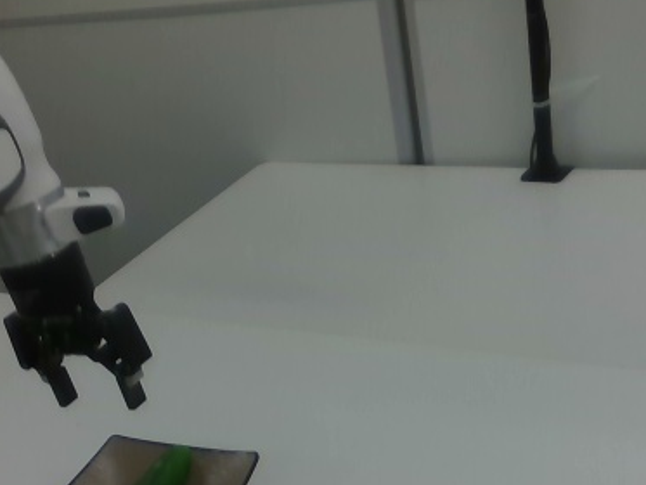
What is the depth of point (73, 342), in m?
0.970
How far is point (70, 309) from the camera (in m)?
0.948
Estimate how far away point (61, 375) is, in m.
1.043
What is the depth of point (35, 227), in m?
0.905
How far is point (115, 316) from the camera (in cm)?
94.8
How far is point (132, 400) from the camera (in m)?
0.995
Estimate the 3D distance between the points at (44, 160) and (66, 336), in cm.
16.1
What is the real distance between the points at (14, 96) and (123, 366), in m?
0.254
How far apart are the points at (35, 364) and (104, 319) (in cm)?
13.5
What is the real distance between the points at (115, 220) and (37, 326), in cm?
14.0
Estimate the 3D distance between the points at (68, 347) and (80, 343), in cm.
2.7
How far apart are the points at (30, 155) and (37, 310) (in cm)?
13.8
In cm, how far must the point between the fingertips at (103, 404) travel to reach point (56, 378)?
5.4
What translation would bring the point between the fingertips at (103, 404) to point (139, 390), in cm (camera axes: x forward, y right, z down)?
-3.9, 4.3, -1.4
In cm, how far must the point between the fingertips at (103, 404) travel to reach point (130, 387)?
6.0
